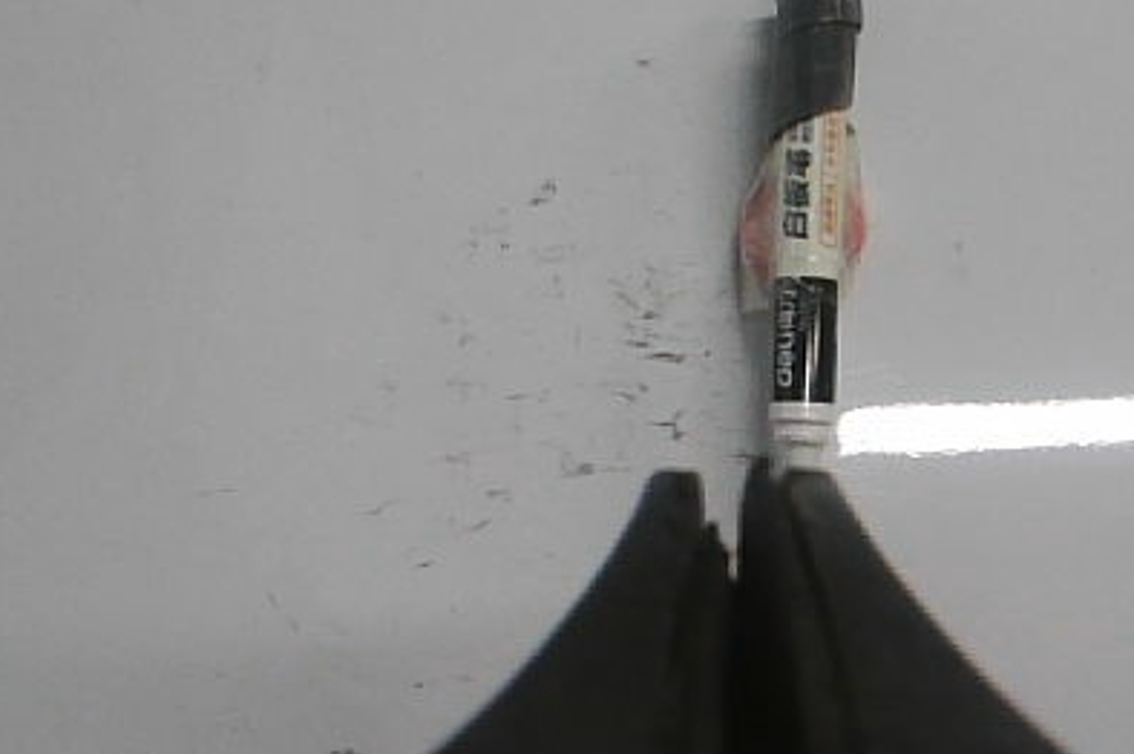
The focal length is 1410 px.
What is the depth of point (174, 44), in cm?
35.1
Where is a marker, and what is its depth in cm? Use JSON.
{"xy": [807, 228], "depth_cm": 31.7}
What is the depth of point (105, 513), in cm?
32.9
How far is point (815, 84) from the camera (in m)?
0.324
